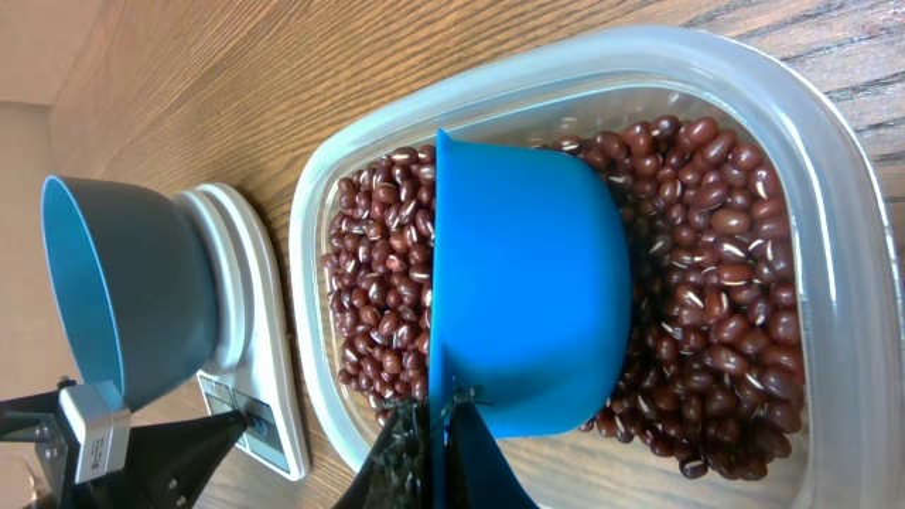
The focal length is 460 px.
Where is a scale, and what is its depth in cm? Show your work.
Location: (246, 382)
Endpoints: (214, 184), (260, 461)
Size in pixels = √((260 - 214)² + (461 - 184)²) = 281 px
True size ≈ 21.7 cm
Distance from the camera = focal length × true size / size in pixels = 460 × 21.7 / 281 = 35.5 cm
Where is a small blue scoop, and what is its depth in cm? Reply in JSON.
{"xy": [532, 284], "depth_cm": 9.0}
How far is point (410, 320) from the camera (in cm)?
13.8
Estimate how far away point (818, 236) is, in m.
0.067
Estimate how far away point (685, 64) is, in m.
0.075
